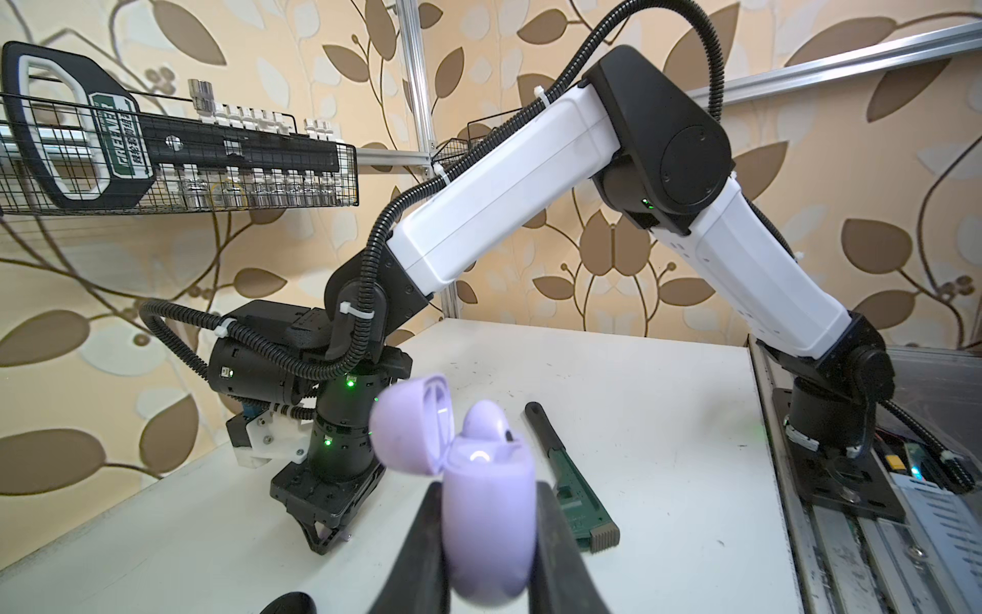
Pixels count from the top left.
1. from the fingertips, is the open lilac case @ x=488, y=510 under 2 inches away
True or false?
true
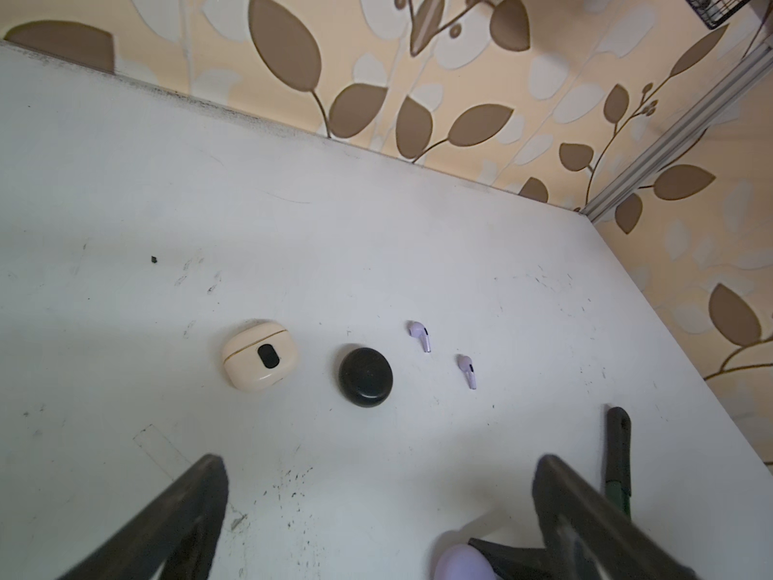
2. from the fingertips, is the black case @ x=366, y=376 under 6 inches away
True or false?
false
